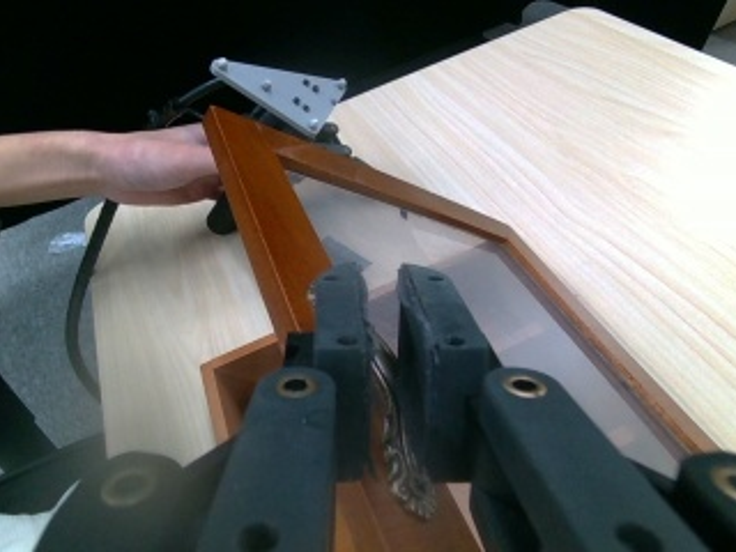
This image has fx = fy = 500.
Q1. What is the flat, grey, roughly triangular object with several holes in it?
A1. It appears to be a metal plate.

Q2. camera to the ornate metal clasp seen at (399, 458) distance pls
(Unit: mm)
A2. 96

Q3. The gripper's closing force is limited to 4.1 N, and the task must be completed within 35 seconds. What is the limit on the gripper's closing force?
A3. 4.1 N

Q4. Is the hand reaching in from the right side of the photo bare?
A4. It is bare, but it reaches in from the left.

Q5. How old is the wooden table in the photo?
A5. The age of the table cannot be determined from the photo.

